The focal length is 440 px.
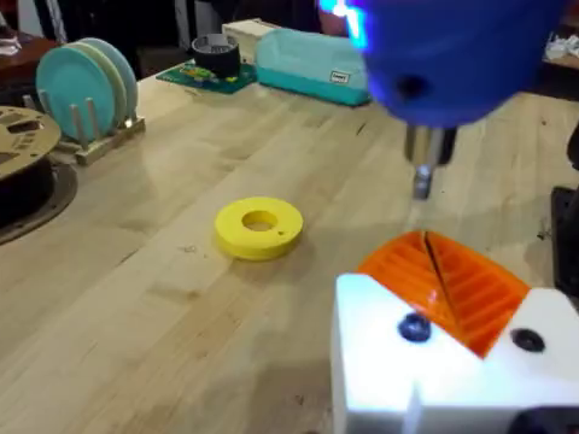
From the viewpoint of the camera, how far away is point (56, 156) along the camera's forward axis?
586mm

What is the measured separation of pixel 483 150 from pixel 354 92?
0.236 m

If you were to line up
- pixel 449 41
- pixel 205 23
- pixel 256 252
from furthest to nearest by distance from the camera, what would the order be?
pixel 205 23, pixel 256 252, pixel 449 41

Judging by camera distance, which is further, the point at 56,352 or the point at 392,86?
the point at 56,352

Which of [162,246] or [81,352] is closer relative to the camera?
[81,352]

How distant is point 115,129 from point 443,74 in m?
0.598

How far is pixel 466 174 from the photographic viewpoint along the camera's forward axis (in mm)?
577

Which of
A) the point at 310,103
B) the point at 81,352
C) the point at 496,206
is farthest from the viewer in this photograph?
the point at 310,103

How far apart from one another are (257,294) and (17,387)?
0.604 feet

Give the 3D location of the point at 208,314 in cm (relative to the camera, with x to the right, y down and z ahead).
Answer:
(-6.8, 8.2, 37.3)

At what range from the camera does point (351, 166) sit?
23.02 inches

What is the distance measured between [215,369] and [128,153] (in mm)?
370

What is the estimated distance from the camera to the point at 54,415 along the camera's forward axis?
300 millimetres

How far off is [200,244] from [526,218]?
1.206ft

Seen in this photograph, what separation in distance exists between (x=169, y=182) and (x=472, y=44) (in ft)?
1.643

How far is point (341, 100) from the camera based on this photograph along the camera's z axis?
0.763 m

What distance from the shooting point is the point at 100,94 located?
570 millimetres

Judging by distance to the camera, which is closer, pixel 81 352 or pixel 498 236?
pixel 81 352

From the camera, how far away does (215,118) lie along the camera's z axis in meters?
0.700

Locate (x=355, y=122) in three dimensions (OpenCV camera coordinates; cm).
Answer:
(10.7, -15.3, 70.6)

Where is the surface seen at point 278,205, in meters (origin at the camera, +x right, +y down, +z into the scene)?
(-0.012, -0.012, 0.477)

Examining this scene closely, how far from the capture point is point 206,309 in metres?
0.376

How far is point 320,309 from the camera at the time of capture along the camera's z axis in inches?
14.85
